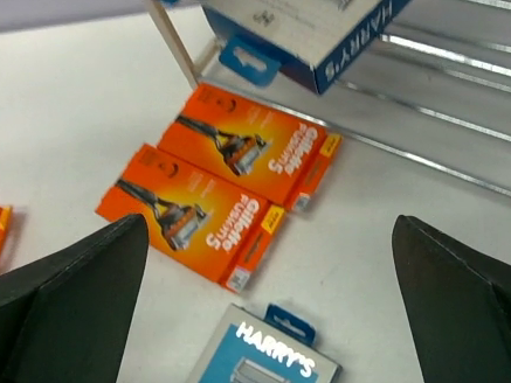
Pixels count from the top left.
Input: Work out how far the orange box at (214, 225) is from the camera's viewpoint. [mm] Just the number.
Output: 477
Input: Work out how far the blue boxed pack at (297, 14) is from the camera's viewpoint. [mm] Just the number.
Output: 316
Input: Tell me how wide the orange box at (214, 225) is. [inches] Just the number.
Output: 3.7
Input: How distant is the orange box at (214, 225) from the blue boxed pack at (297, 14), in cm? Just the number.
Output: 24.5
